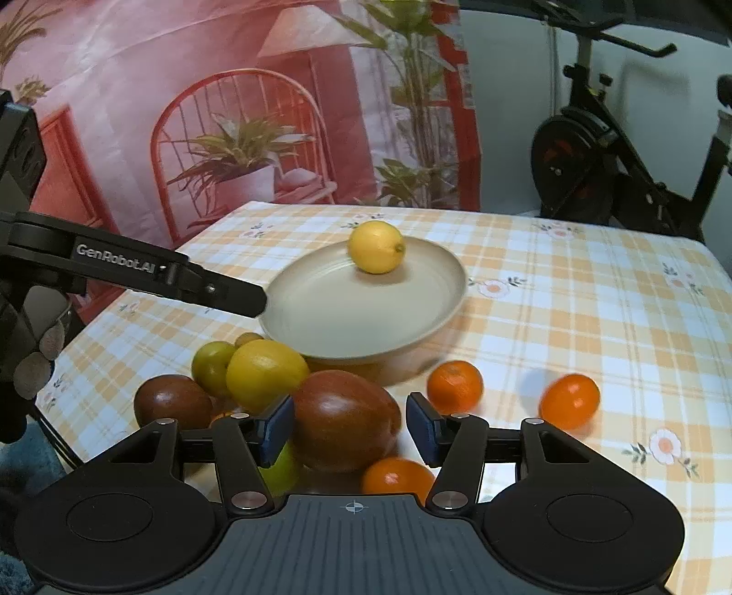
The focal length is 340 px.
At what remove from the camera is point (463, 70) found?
2.514 feet

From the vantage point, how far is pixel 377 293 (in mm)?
339

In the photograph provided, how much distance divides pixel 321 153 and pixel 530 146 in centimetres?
109.0

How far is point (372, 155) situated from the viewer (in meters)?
0.82

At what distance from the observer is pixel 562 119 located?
928mm

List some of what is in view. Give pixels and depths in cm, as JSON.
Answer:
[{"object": "dark red oval fruit", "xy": [346, 419], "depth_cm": 16.3}]

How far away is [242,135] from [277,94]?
0.12m

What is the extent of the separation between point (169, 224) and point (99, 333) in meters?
0.37

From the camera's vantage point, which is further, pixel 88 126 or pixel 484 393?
pixel 88 126

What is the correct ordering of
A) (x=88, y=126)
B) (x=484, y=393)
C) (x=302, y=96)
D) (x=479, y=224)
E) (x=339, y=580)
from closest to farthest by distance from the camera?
(x=339, y=580), (x=484, y=393), (x=479, y=224), (x=88, y=126), (x=302, y=96)

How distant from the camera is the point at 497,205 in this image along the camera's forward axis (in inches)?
55.95

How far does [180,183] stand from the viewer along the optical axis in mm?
649

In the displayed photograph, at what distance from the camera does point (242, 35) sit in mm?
520

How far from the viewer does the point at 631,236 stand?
338 mm

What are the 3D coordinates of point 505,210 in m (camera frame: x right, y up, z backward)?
(0.735, 0.519, -1.441)

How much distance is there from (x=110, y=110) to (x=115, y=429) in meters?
0.65

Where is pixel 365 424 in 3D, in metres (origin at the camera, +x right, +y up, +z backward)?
(0.008, -0.052, -0.166)

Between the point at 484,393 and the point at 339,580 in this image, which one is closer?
the point at 339,580
